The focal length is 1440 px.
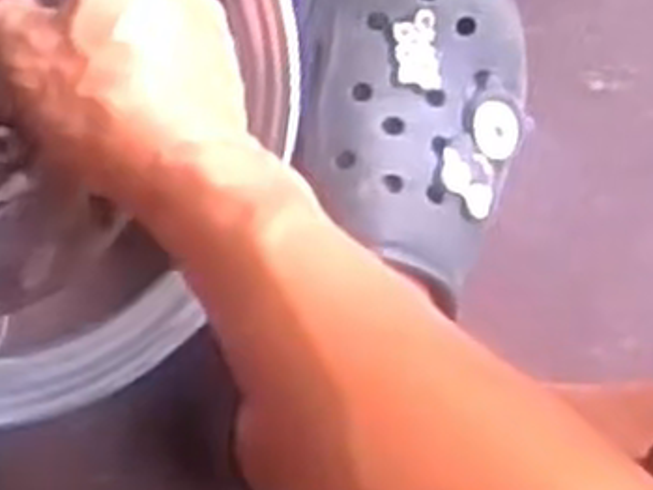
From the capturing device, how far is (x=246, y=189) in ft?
1.361

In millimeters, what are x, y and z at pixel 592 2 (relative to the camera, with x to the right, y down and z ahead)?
(116, -106, 621)

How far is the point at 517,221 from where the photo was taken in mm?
632

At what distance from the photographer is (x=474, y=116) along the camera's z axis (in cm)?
55.8

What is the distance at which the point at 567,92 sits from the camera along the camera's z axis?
0.626 m

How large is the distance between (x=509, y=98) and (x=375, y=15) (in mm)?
65

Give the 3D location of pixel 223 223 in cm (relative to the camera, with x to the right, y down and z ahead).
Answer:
(-2.9, -0.6, 40.8)

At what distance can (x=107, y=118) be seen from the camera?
17.38 inches

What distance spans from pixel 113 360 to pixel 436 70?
0.168 metres

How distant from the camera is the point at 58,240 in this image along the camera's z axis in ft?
1.690

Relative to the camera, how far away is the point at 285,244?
395 mm

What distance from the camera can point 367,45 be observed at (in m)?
0.544

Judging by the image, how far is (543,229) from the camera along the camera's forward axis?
63.0 centimetres

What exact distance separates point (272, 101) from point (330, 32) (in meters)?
0.035

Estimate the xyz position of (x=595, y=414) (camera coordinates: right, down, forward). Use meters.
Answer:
(0.076, 0.048, 0.407)

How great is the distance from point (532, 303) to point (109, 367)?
0.186 meters
